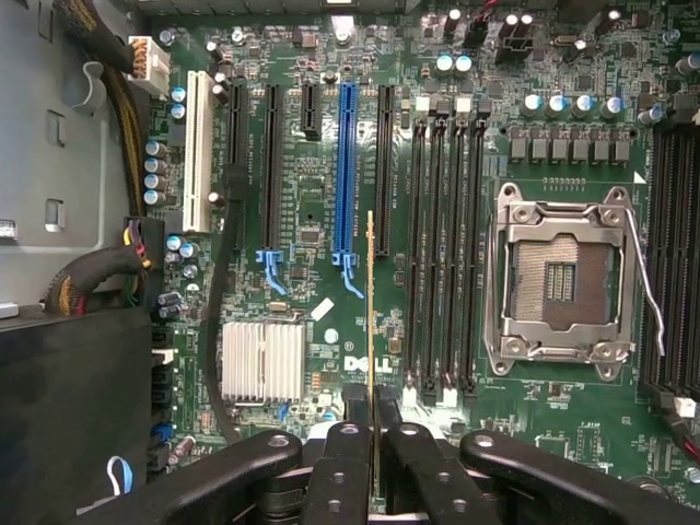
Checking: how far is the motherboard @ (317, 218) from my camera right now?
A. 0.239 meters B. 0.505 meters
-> A. 0.239 meters
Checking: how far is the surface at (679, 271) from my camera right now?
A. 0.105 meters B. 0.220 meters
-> B. 0.220 meters
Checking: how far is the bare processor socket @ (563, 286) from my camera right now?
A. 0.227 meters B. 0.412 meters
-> A. 0.227 meters
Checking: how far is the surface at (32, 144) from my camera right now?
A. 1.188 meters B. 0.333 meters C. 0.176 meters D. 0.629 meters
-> C. 0.176 meters
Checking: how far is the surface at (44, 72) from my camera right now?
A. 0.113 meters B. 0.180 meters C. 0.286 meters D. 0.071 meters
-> B. 0.180 meters
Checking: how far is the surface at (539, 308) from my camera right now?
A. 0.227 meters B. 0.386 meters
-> A. 0.227 meters
